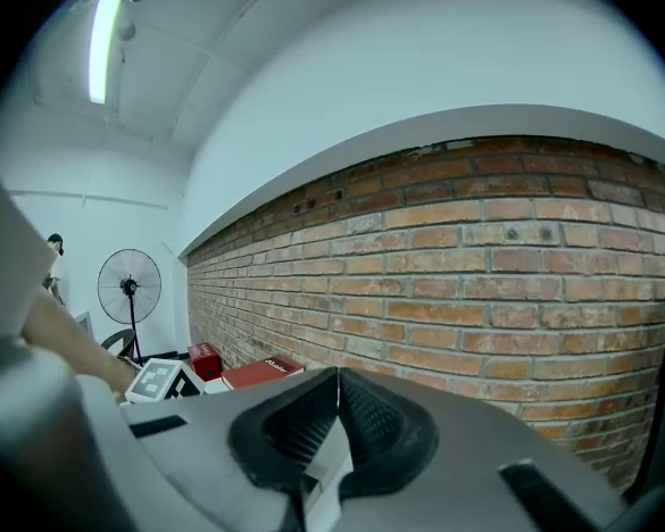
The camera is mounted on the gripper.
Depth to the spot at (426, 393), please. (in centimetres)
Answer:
I'd estimate 6.5 centimetres.
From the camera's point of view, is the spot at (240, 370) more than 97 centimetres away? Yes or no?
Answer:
no
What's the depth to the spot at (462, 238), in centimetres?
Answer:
Roughly 32.1 centimetres.
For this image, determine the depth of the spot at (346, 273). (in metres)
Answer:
Approximately 0.494 metres.
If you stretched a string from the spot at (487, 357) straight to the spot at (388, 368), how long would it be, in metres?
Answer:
That's roughly 0.242 metres.
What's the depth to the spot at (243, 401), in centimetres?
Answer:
Roughly 5.9 centimetres from the viewpoint.
